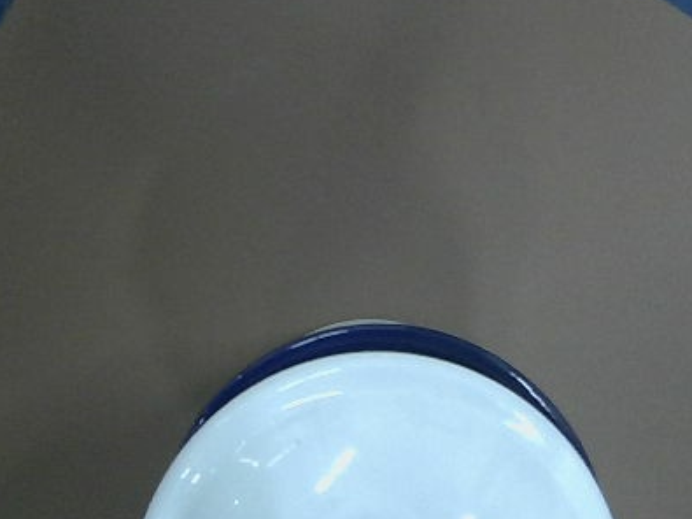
Question: Distance of the surface at (37, 477) from the lens?
Answer: 29.6 cm

Question: does the surface at (20, 358) sit further than 23 cm away from the lens
Answer: yes

Question: the depth at the surface at (193, 362)?
Answer: 29.6 cm

Question: Is the surface at (579, 349) more distant from the camera than 50 cm?
Answer: no

Question: Could you estimate how far the surface at (407, 32) is from the camera?
Answer: 29.4 cm

